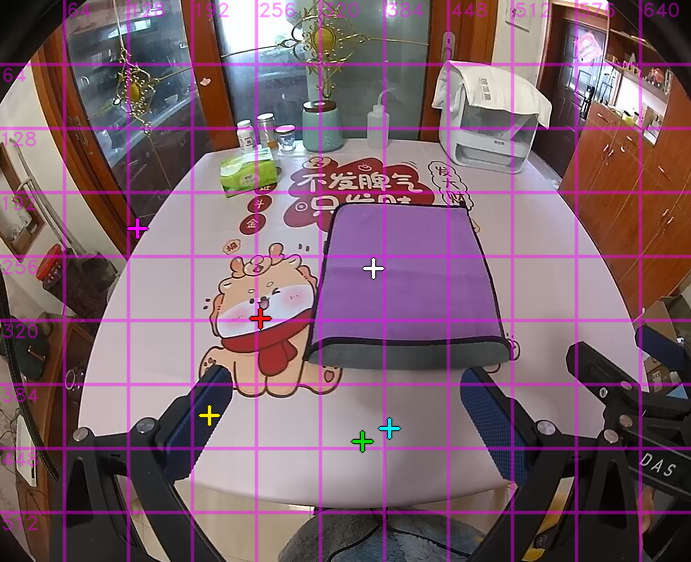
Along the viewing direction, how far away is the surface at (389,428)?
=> 299 mm
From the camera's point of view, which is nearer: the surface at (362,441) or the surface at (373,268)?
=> The surface at (362,441)
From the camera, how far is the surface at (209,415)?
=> 84 mm
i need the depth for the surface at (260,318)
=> 396 mm
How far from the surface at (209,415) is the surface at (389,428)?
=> 273 mm
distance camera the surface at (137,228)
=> 1069 mm
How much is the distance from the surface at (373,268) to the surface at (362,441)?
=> 265 mm
